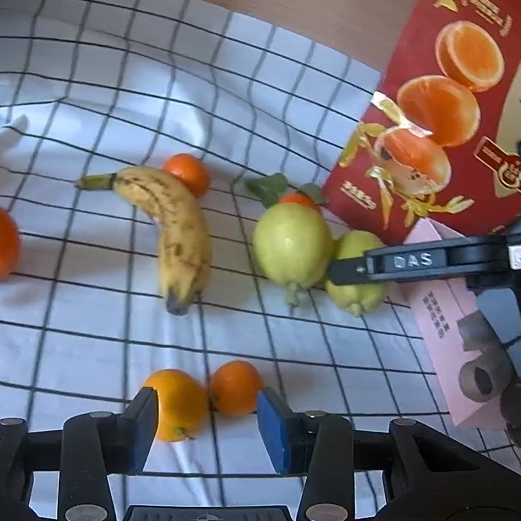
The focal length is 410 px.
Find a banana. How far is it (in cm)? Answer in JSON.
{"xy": [151, 189], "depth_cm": 29.9}
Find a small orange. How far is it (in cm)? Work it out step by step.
Pixel: (184, 167)
Opposite edges: (172, 156), (209, 188)
Size in pixels = sqrt((209 - 172)**2 + (188 - 156)**2) = 49 px
True size ~ 4.2 cm
Distance = focal length * true size / size in pixels = 410 * 4.2 / 49 = 35.1 cm
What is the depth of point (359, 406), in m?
0.25
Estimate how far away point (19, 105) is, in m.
0.31
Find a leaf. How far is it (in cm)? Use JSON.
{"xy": [309, 189], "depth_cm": 34.1}
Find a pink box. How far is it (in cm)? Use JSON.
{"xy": [439, 303], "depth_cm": 32.1}
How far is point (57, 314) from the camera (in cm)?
22.6
